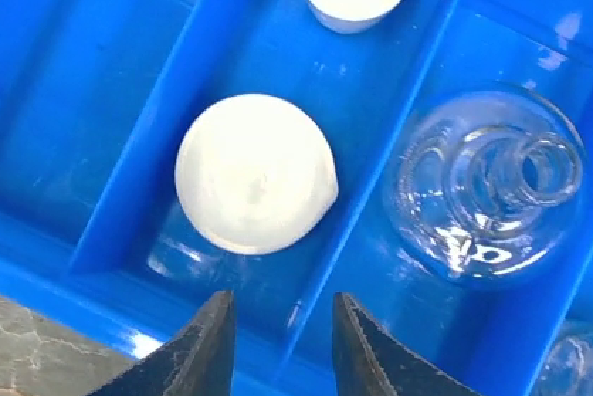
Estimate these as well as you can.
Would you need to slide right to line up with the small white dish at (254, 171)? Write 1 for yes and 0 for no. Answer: 0
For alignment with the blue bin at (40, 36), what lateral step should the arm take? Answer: Left 112 mm
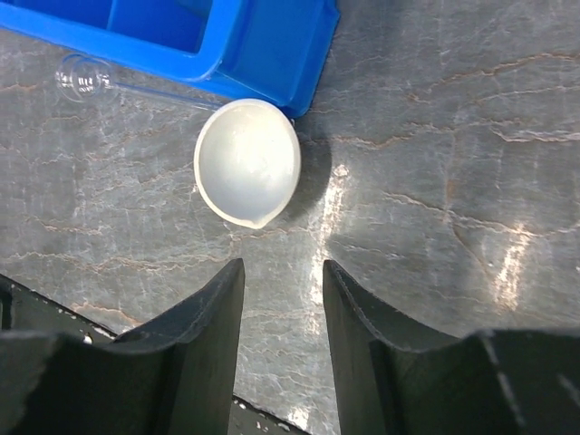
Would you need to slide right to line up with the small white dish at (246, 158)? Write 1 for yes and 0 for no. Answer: 0
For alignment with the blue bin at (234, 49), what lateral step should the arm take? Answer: Left 16 mm
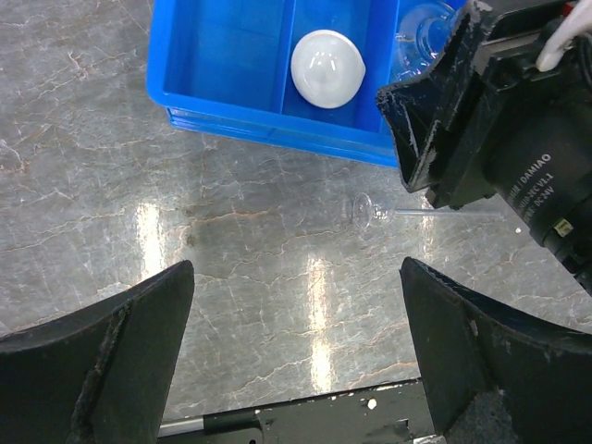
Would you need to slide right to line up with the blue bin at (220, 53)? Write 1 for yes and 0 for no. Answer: 0
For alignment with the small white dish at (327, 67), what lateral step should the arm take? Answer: Right 25 mm
